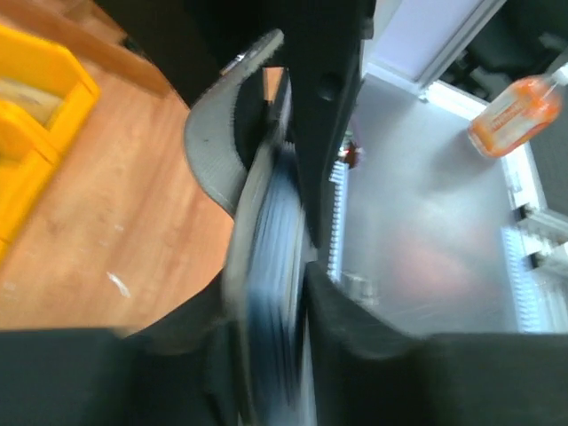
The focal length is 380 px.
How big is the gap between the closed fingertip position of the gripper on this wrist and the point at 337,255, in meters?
0.421

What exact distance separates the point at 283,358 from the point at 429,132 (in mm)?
784

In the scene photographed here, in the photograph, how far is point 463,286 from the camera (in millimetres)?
625

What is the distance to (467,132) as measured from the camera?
0.856 metres

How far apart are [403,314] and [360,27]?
20.63 inches

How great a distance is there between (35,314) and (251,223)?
0.380 m

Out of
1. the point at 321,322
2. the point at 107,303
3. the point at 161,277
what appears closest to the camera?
the point at 321,322

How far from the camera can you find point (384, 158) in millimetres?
709

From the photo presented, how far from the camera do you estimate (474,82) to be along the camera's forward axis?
2.348m

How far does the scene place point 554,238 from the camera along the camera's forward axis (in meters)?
0.762

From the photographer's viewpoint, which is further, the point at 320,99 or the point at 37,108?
the point at 37,108

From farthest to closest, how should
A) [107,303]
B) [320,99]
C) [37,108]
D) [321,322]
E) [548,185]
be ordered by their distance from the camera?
1. [548,185]
2. [37,108]
3. [107,303]
4. [320,99]
5. [321,322]

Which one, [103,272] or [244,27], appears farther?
[103,272]

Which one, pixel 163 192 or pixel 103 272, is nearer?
pixel 103 272

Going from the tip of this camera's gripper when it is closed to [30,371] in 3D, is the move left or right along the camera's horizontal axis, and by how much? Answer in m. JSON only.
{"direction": "left", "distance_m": 0.019}

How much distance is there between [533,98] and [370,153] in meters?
0.324

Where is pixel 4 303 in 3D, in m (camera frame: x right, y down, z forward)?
(-0.284, 0.092, 0.380)

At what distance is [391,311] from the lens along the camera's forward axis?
548 millimetres

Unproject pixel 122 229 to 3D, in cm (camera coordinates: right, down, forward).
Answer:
(-19.6, 2.0, 46.2)

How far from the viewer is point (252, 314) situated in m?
0.102

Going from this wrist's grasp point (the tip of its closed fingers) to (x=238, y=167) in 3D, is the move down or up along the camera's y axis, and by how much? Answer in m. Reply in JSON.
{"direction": "up", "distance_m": 0.035}

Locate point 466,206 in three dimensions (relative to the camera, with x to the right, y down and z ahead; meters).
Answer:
(0.345, -0.013, 0.728)

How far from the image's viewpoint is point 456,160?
0.789 meters

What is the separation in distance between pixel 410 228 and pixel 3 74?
63.7 centimetres

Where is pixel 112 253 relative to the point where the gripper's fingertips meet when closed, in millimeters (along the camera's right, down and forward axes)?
(-199, 27, 295)

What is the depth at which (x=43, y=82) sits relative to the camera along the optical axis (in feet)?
1.642

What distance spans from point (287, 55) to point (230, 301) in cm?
6.4
